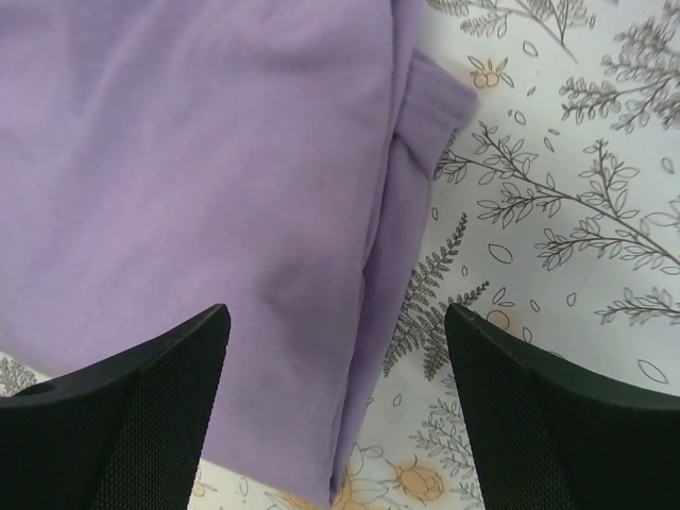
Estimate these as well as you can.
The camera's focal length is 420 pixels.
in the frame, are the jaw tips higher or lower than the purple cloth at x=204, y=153 Lower.
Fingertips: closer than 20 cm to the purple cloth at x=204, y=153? Yes.
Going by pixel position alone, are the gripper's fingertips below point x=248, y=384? No.
